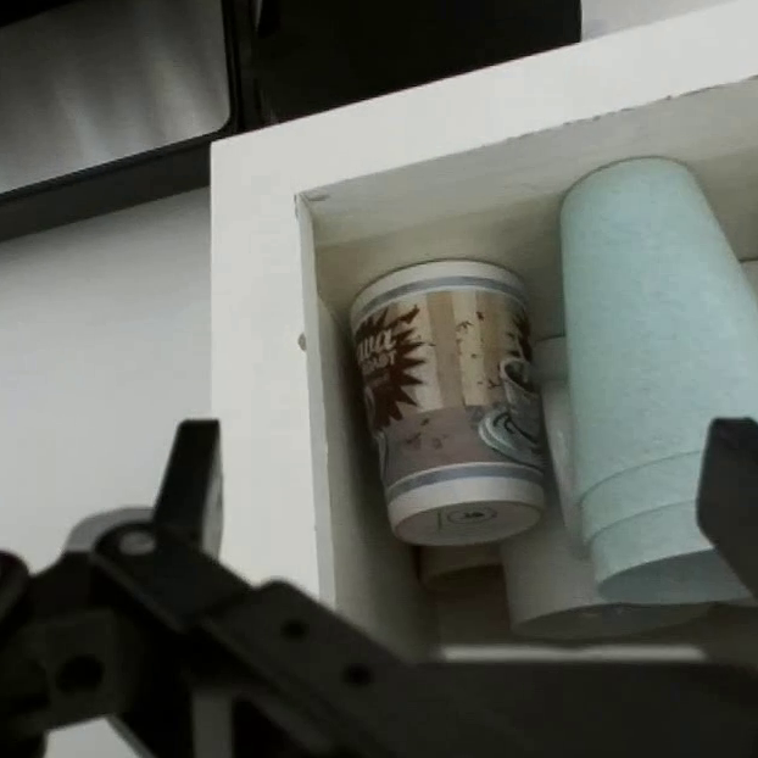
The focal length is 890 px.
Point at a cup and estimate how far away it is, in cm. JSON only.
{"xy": [439, 318], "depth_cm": 40.6}
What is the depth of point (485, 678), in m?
0.093
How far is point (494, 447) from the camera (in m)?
0.384
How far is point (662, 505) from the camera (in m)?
0.287
